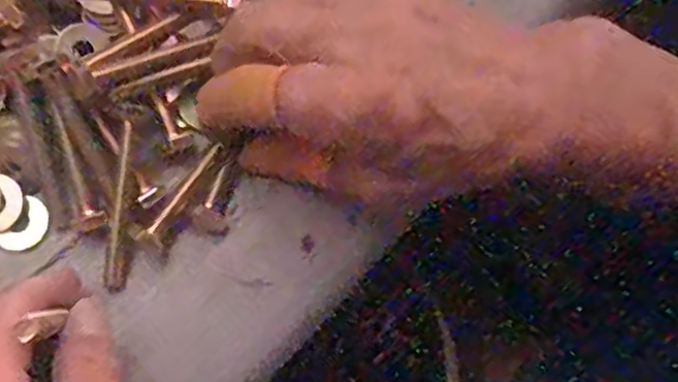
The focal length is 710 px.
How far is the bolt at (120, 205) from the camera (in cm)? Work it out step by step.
Edge pixels: (128, 119), (114, 291)
Physical span ≈ 6.1 cm
Apparent span = √((128 − 114)² + (291 − 119)²) = 173 px
Distance from the camera = focal length × physical span ÷ apparent span = 710 × 6.1 ÷ 173 = 25.0 cm
